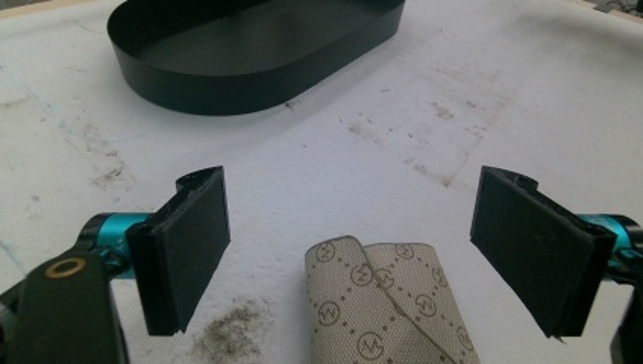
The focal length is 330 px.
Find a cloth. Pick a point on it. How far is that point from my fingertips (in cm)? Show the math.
Where the fingertips would meet: pixel (349, 203), depth ~ 11.4 cm
Cloth: pixel (387, 308), depth ~ 11.5 cm
Ahead = object depth - fingertip depth = 11.5 - 11.4 = 0.1 cm
Right of the fingertips ~ 1.4 cm
Down from the fingertips ~ 3.7 cm
Distance = sqrt(ahead**2 + right**2 + down**2) = sqrt(0.1**2 + 1.4**2 + 3.7**2) = 4.0 cm
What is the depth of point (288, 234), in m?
0.167
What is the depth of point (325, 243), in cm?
13.6
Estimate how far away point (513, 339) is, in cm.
14.3
